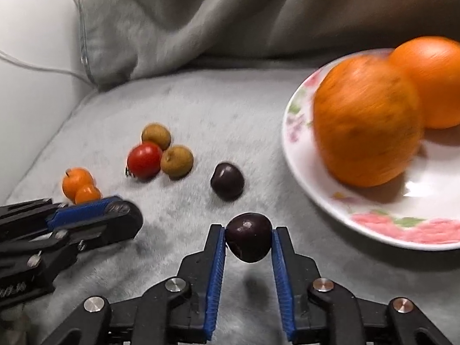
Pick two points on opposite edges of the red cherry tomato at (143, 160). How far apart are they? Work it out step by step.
Real size: about 3.3 cm
Edge pixels: (141, 178), (146, 141)
Apparent size = sqrt((146 - 141)^2 + (178 - 141)^2) = 37 px
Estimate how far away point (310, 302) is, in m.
0.074
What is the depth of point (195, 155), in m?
0.230
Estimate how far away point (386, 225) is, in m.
0.115
